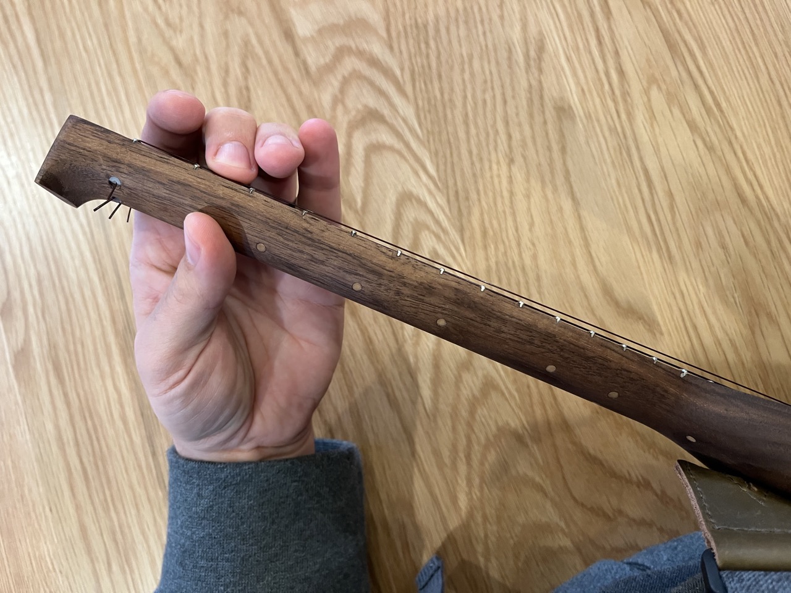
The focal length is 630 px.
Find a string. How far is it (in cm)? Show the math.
Position in the image: (479, 281)
Opposite edges: (138, 139), (788, 405)
Size in the image = √((788 − 138)² + (405 − 139)²) = 702 px
Real size ≈ 27.5 cm
Depth = focal length × real size / size in the image = 630 × 27.5 / 702 = 24.7 cm
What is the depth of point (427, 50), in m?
0.257
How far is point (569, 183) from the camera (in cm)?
25.0
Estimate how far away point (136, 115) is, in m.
0.259
